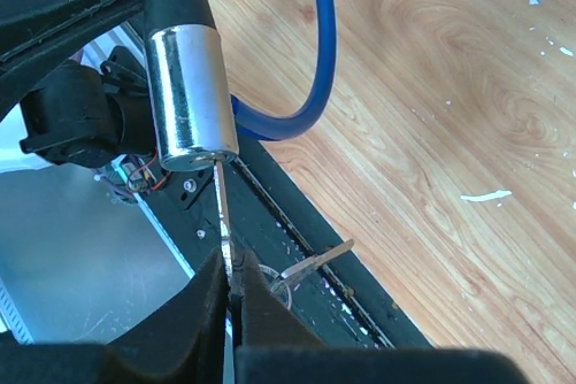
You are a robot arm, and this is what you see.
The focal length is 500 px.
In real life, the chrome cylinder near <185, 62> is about 4.3 centimetres long.
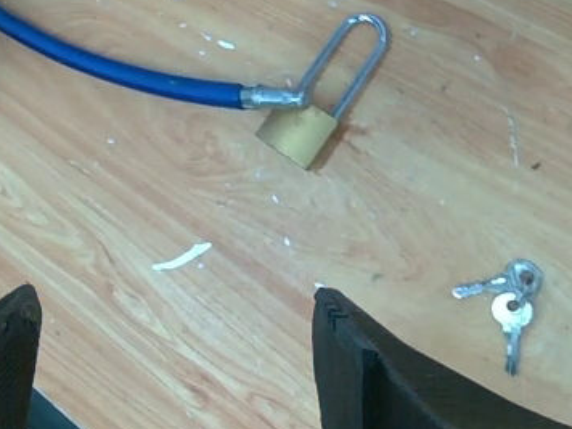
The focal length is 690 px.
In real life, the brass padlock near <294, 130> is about 7.4 centimetres long.
